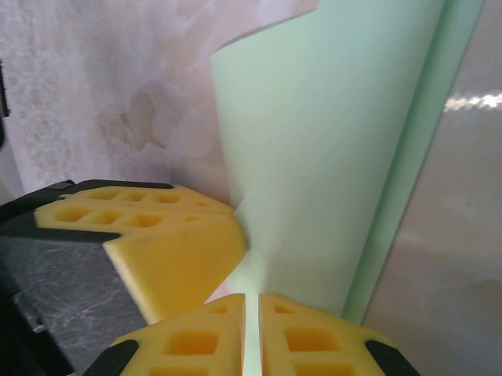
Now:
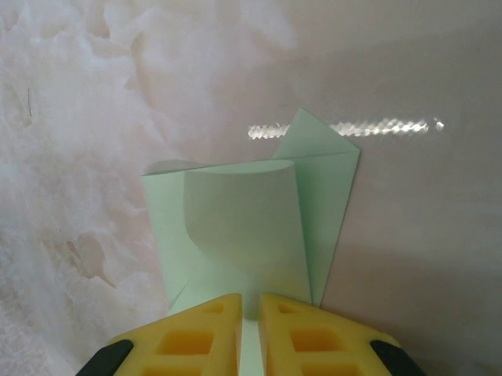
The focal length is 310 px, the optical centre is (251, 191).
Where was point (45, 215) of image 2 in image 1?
[102, 94]
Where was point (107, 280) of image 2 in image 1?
[157, 141]
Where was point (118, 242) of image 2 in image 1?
[170, 82]
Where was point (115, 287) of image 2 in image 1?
[165, 145]
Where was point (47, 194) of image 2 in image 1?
[103, 65]
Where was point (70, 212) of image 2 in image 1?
[124, 73]
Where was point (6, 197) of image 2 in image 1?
[70, 94]
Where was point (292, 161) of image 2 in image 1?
moved
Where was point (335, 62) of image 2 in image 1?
out of view
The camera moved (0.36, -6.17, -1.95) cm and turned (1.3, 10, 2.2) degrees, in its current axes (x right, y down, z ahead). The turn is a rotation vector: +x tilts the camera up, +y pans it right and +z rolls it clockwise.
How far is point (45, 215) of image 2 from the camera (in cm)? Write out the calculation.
Match in image 1: (102, 94)
Lens distortion: small
With the camera's turn undone = (102, 94) rotated by (-1.3, -10, -2.2) degrees = (26, 99)
Shift in y = 99 − 215 = -116 px
Pixels from centre = 99 − 191 = -92 px
Depth = (focal length × move down − pixels from centre × move ahead) ÷ shift = (310 × (-6.17) − (-92) × (-1.95)) ÷ (-116) = (-1912.7 − 179.4) ÷ (-116) = -2092.1 ÷ (-116) = 18.0 cm
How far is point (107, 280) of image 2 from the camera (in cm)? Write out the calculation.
Match in image 1: (157, 141)
Lens distortion: small
With the camera's turn undone = (157, 141) rotated by (-1.3, -10, -2.2) degrees = (92, 150)
Shift in y = 150 − 280 = -130 px
Pixels from centre = 150 − 191 = -41 px
Depth = (focal length × move down − pixels from centre × move ahead) ÷ shift = (310 × (-6.17) − (-41) × (-1.95)) ÷ (-130) = (-1912.7 − 79.95) ÷ (-130) = -1992.65 ÷ (-130) = 15.3 cm
